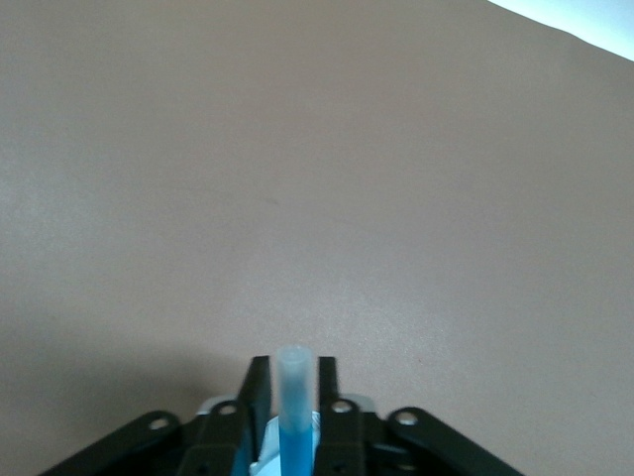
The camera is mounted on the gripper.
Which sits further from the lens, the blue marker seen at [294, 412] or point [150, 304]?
It would be point [150, 304].
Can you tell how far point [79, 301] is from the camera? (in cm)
It's about 26.8 centimetres away.
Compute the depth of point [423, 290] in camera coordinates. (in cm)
Roughly 30.8 centimetres from the viewpoint.
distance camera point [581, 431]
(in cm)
Around 29.5 centimetres.
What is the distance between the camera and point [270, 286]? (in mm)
That's 291 millimetres.
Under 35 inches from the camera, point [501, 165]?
yep
